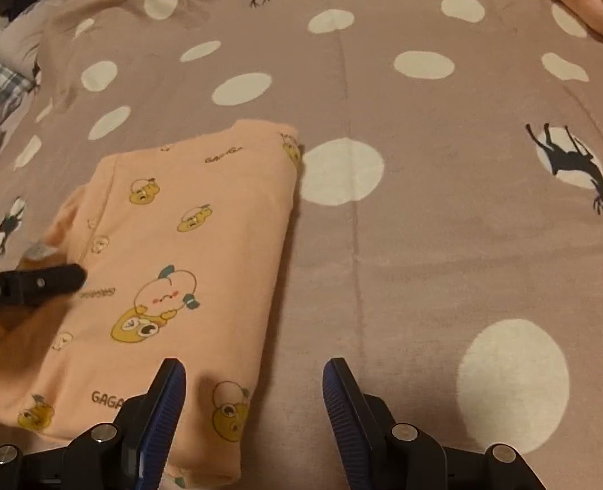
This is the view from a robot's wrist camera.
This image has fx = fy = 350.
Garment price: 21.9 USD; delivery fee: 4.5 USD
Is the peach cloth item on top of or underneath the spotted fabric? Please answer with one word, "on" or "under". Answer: On
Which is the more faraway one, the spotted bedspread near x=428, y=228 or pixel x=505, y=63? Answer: pixel x=505, y=63
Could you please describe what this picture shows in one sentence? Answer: A folded peach garment with cartoon fruit-like characters lies on a brownish fabric with pale spots and dark animal figures, with black gripper parts visible at the edges of the view.
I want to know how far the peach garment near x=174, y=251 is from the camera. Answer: 186 millimeters
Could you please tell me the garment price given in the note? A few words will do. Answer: 21.9 USD
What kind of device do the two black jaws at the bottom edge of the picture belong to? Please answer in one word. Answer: Gripper
